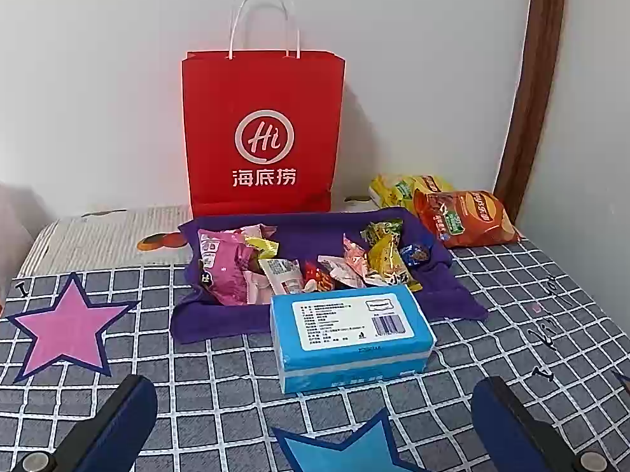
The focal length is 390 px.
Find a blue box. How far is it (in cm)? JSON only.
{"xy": [343, 336], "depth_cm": 37.0}
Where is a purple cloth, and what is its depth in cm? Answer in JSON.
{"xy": [308, 236], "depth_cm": 59.8}
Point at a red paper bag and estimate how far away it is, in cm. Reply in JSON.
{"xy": [262, 115], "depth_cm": 51.1}
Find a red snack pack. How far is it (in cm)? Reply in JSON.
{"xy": [464, 219], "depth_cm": 61.6}
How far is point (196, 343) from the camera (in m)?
0.42
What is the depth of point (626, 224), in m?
0.56
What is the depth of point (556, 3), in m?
0.56
